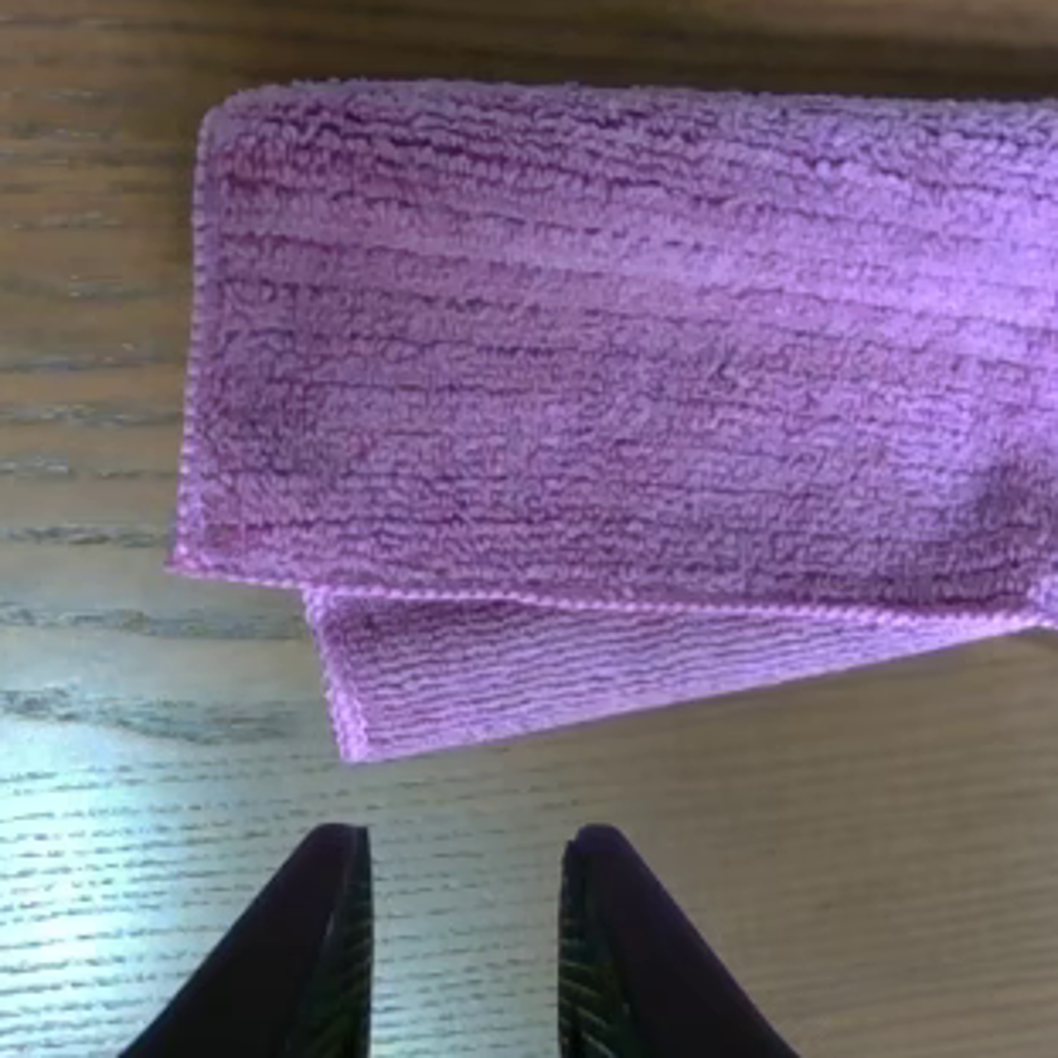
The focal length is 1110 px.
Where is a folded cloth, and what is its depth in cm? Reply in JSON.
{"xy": [824, 386], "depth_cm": 18.8}
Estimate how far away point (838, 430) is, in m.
0.19
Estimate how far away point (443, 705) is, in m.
0.18
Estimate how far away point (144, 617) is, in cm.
19.6
